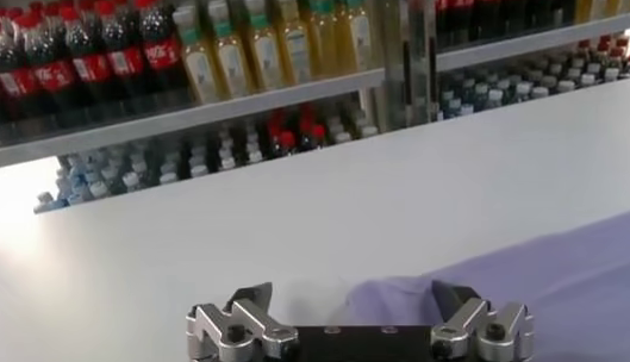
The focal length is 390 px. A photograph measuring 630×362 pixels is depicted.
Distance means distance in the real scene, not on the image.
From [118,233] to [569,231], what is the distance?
0.34m

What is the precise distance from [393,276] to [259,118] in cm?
92.5

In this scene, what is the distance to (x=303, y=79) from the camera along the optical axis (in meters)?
0.91

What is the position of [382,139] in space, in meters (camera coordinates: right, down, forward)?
(0.071, -0.042, 0.408)

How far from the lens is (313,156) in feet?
1.31

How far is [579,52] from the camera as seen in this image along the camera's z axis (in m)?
1.20

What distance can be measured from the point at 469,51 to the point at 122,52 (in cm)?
77.0

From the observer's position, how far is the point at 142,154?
3.483 ft

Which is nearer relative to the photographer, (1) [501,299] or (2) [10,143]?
(1) [501,299]

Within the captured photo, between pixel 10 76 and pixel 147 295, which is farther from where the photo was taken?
pixel 10 76

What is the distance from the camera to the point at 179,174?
1.00 meters

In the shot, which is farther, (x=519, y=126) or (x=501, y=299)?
(x=519, y=126)

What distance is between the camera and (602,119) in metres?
0.37

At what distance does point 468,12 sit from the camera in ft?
3.02

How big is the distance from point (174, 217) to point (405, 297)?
8.41 inches

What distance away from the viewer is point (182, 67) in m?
0.86

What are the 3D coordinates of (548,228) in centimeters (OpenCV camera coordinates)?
(15.5, 3.1, 25.2)

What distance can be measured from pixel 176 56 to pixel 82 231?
0.59m

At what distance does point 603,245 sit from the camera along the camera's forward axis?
0.23m

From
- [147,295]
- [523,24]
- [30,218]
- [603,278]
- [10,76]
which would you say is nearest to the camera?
[603,278]

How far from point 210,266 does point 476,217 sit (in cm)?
19.2

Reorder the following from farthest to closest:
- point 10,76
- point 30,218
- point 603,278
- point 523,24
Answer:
1. point 523,24
2. point 10,76
3. point 30,218
4. point 603,278

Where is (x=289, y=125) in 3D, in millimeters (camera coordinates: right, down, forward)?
(-65, -145, 1050)
